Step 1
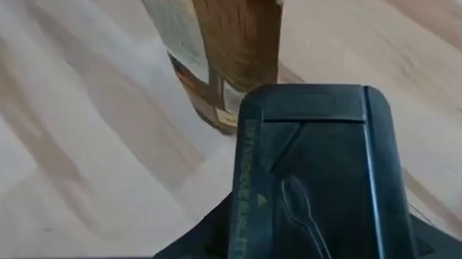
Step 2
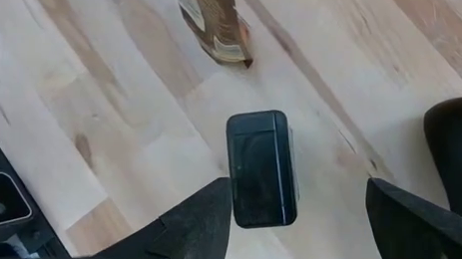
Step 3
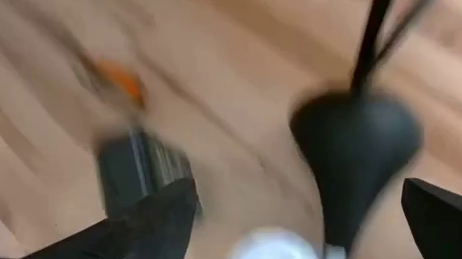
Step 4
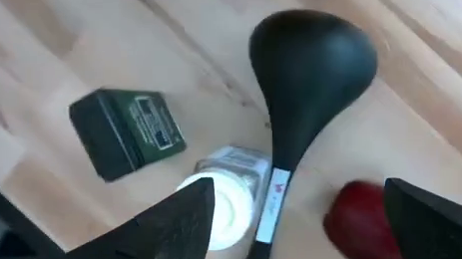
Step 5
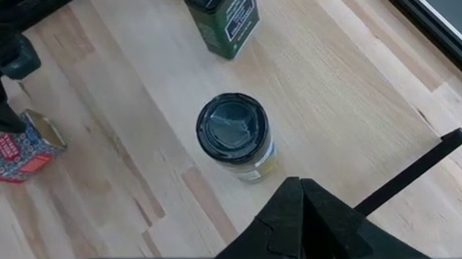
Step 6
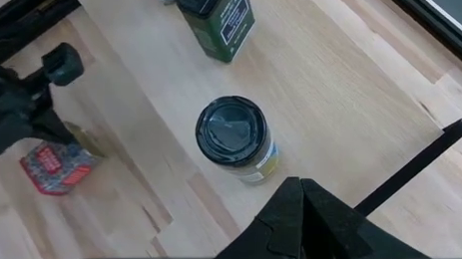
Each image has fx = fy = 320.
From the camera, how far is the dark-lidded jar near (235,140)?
7.7 inches from the camera.
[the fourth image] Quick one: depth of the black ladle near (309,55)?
Looks like 8.5 inches.
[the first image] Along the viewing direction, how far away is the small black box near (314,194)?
Maybe 2.4 inches.
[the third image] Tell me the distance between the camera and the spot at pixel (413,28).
It's 10.5 inches away.
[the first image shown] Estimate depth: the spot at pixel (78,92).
8.4 inches.
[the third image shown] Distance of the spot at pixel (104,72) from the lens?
Estimated at 12.6 inches.
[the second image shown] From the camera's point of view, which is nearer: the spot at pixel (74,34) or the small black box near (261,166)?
Closer: the small black box near (261,166)
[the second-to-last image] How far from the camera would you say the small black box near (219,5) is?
Estimated at 10.0 inches.
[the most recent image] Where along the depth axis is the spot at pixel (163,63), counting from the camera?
13.5 inches, roughly.
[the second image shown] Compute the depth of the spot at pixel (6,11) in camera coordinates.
Looks like 11.8 inches.
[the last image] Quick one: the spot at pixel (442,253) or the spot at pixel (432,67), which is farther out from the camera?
Farther: the spot at pixel (432,67)
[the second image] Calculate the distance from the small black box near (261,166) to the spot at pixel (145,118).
About 5.4 inches apart.
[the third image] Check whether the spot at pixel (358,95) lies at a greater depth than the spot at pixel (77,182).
No.
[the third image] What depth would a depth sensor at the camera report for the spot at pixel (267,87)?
The camera is 11.0 inches from the spot at pixel (267,87).
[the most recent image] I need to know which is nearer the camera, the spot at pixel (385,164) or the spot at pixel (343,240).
Looks like the spot at pixel (343,240).
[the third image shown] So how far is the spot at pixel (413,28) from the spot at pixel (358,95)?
Around 4.3 inches, point to point.
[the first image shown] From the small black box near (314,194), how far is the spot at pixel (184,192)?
It's about 4.9 inches.
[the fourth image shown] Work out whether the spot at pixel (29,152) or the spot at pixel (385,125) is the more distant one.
That's the spot at pixel (29,152).
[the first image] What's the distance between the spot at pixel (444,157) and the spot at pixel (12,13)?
Roughly 11.6 inches.
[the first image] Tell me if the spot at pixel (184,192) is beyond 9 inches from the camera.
No.
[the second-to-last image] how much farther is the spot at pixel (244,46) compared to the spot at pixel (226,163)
Approximately 4.7 inches.
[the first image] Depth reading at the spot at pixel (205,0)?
About 3.9 inches.
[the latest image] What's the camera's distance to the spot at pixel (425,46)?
Depth: 17.0 inches.
